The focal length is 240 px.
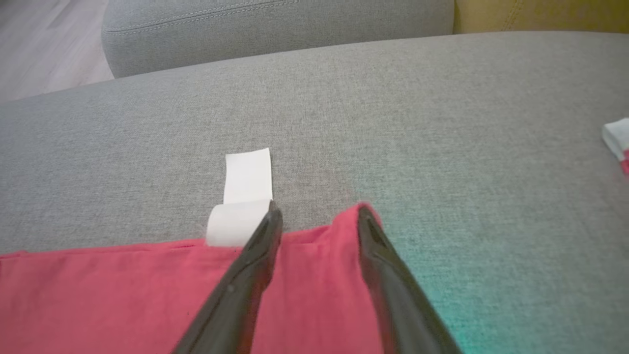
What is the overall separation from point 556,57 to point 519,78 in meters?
0.050

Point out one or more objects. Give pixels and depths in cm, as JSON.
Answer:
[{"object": "white label", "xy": [246, 192], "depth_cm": 12.5}]

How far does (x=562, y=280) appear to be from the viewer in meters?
0.095

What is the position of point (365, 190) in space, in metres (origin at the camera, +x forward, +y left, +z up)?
(0.121, -0.025, 0.003)

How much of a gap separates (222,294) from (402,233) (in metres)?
0.078

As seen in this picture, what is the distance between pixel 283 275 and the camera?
101mm

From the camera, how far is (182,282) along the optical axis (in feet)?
0.335

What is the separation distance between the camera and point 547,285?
9.5cm

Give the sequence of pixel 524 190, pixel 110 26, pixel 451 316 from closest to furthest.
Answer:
pixel 451 316
pixel 524 190
pixel 110 26

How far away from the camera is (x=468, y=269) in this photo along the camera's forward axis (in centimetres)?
10.0

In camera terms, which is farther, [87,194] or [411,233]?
[87,194]

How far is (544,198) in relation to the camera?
11.1cm

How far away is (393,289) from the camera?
0.069 m

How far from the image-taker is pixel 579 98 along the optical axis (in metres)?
0.141

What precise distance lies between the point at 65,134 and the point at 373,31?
363mm

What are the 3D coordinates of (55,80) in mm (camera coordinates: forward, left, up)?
(898, 1026, 456)

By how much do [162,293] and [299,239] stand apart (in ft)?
0.204

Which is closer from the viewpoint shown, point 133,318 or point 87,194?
point 133,318
